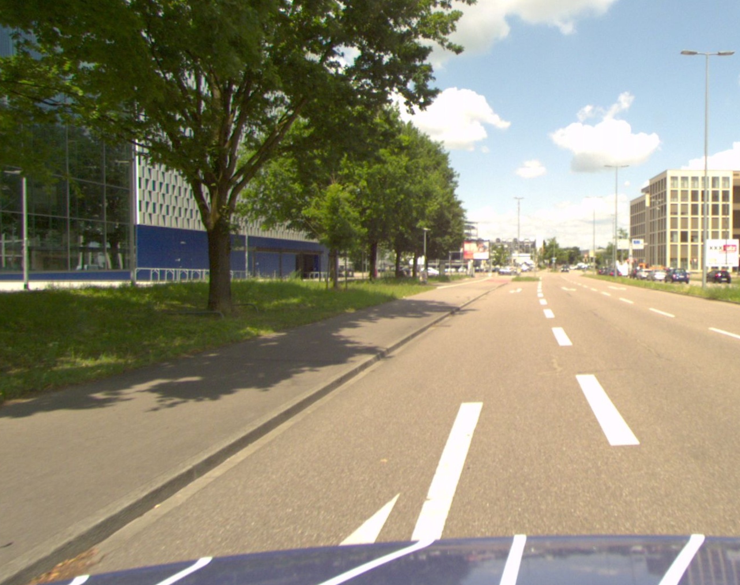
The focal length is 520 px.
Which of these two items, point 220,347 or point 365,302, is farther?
point 365,302

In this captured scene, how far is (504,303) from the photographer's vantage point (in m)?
23.3

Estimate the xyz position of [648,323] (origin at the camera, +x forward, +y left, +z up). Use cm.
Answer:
(1317, -769, -91)

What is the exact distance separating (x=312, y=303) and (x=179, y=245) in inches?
1030

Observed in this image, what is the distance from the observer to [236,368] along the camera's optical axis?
30.8 feet

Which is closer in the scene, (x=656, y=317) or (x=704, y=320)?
(x=704, y=320)

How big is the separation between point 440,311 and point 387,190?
69.0 ft

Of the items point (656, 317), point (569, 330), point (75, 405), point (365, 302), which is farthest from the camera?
point (365, 302)

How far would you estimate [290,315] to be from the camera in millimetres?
17784

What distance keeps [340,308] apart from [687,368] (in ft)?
43.9

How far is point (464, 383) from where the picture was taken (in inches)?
306

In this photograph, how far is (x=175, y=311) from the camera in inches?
697

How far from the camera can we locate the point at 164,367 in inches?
374

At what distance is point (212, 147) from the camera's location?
15112 millimetres

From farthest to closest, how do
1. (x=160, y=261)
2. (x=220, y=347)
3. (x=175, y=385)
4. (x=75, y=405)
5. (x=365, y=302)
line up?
1. (x=160, y=261)
2. (x=365, y=302)
3. (x=220, y=347)
4. (x=175, y=385)
5. (x=75, y=405)

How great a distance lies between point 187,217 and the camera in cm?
4490

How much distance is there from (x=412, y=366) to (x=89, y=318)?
8.52 m

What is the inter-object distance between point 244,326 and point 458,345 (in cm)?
555

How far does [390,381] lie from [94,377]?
4092 millimetres

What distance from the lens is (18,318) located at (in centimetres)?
1376

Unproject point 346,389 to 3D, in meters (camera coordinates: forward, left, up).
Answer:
(8.02, 0.22, -1.39)

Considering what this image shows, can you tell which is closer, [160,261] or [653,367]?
[653,367]

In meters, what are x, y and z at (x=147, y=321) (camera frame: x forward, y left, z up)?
(13.77, 4.64, -0.63)
